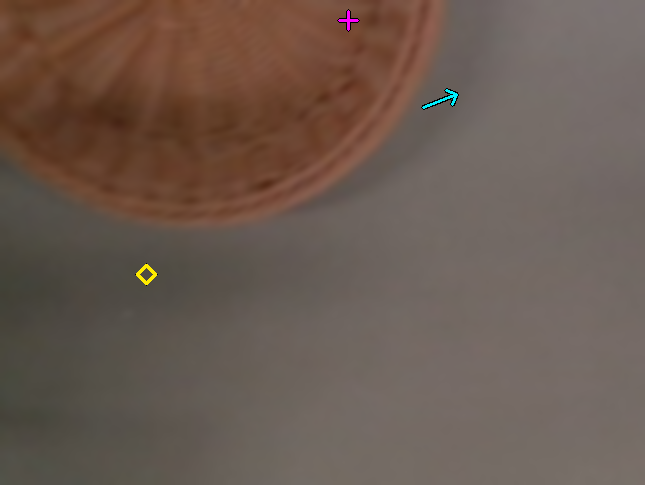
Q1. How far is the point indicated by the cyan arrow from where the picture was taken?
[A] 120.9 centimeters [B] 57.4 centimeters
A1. B

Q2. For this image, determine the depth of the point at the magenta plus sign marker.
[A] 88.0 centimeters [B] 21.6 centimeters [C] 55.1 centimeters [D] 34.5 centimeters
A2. C

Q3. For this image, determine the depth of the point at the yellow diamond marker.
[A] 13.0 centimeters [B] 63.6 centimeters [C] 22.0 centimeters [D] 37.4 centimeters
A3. B

